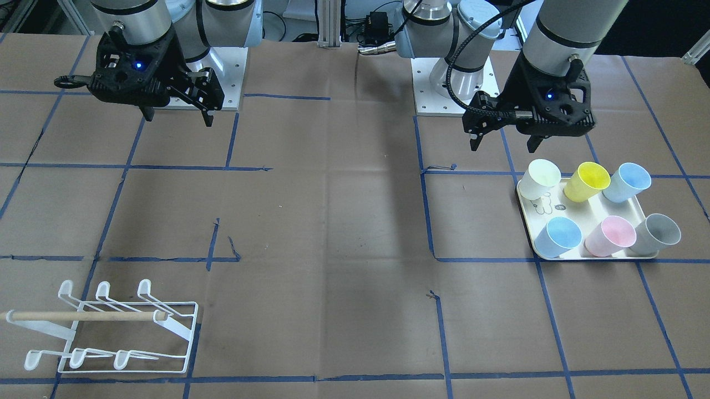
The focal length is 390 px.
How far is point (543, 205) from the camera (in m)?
0.95
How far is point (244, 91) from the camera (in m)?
1.09
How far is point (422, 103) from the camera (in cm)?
108.3
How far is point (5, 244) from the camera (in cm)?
83.0
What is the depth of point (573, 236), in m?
0.84
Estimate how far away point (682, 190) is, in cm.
99.2
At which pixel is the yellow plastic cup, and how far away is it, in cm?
(588, 178), 93.3 cm
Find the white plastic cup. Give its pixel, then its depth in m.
(540, 175), 0.943 m
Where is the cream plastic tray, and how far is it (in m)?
(586, 213), 0.942 m
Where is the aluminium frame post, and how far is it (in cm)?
(329, 11), 109.0 cm
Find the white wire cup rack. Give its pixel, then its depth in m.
(142, 347), 0.747 m
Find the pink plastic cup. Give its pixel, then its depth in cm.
(614, 234), 87.4 cm
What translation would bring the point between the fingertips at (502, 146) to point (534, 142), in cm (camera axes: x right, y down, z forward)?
4.4, -0.4, -1.5
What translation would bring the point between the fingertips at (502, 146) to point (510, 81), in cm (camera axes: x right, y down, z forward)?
-3.1, -6.9, -10.9
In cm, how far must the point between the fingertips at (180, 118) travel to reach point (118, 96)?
17.4
